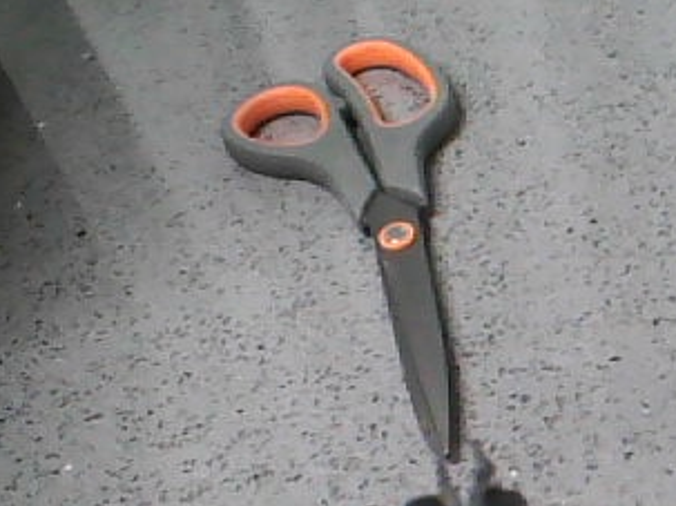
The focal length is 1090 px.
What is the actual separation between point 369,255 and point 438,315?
4.3 centimetres

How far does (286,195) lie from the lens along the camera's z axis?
360mm

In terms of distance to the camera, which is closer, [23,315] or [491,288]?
[491,288]

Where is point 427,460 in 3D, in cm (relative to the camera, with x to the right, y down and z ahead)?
(2.1, 4.9, 25.7)

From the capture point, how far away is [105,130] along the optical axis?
422 millimetres

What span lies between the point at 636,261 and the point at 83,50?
28.3 centimetres

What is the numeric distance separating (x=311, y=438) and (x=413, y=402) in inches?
1.07

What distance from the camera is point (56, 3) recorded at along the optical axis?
0.530 metres

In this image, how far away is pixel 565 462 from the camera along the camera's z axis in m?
0.245

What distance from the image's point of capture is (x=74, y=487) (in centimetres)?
28.1

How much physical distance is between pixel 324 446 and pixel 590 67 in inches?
7.01

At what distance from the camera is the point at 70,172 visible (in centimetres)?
40.4

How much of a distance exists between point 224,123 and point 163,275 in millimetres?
68

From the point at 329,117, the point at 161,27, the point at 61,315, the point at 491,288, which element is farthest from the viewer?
the point at 161,27

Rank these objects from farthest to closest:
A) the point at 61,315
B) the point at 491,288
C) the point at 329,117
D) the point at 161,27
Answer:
1. the point at 161,27
2. the point at 329,117
3. the point at 61,315
4. the point at 491,288

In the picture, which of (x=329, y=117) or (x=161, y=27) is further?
(x=161, y=27)

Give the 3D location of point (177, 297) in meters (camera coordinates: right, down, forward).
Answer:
(-0.047, 0.013, 0.332)

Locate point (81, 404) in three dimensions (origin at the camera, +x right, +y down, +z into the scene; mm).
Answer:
(-69, 41, 305)

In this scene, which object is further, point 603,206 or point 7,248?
point 7,248

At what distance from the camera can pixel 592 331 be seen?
0.275 meters

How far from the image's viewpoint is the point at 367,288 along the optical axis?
1.024 ft

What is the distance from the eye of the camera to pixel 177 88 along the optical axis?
1.432 ft
